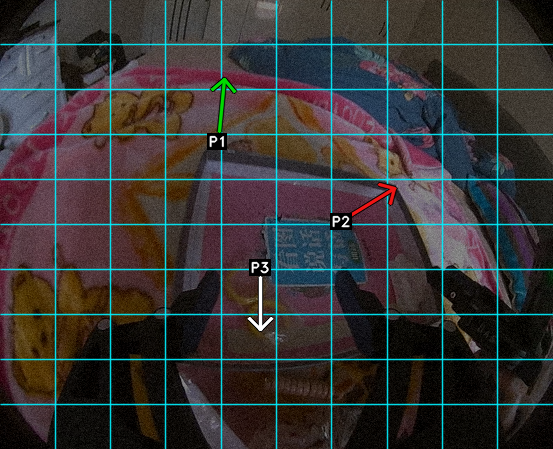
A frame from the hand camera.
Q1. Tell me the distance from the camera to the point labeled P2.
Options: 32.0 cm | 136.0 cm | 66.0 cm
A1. 32.0 cm

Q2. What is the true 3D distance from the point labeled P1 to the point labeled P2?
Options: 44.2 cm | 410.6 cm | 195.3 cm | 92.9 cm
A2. 44.2 cm

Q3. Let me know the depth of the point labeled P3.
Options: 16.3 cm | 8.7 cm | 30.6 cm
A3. 16.3 cm

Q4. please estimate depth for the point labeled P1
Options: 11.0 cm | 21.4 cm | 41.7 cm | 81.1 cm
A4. 41.7 cm

